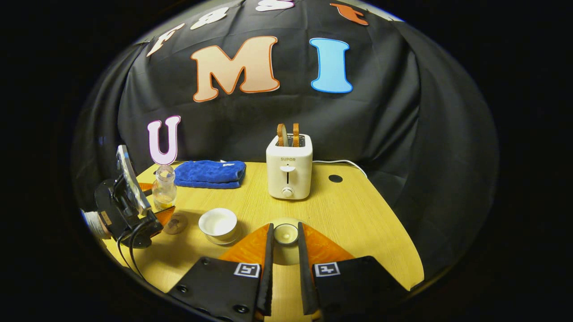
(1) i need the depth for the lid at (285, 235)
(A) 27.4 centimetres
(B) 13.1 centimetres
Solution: (B)
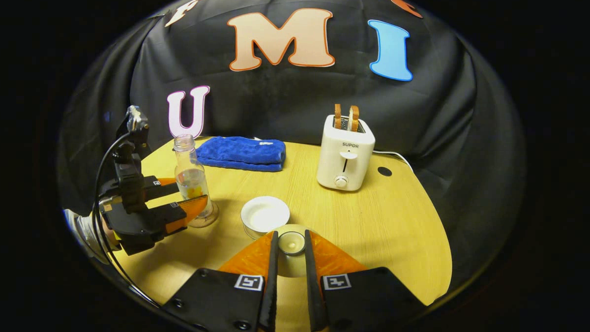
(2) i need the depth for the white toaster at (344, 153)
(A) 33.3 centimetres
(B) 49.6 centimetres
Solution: (A)
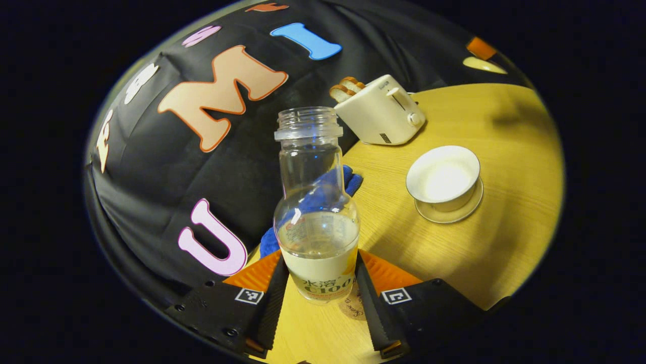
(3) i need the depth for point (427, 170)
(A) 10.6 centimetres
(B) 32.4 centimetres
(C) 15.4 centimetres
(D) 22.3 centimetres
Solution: (C)
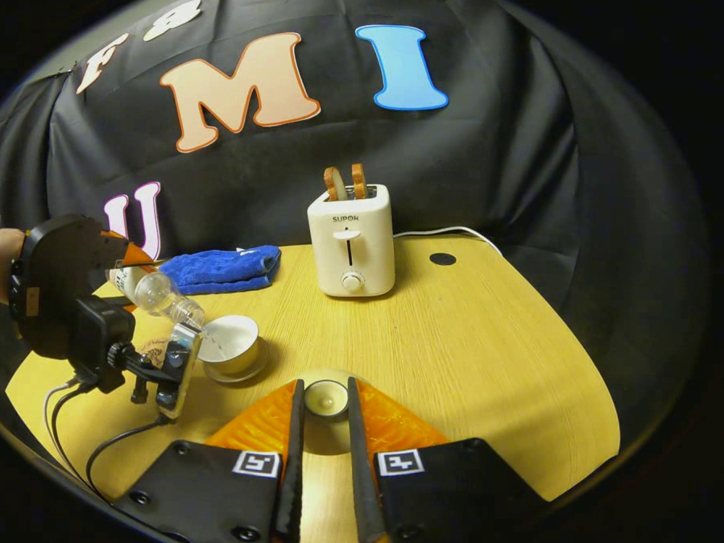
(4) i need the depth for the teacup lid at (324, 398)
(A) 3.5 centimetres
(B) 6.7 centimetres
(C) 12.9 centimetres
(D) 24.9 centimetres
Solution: (C)
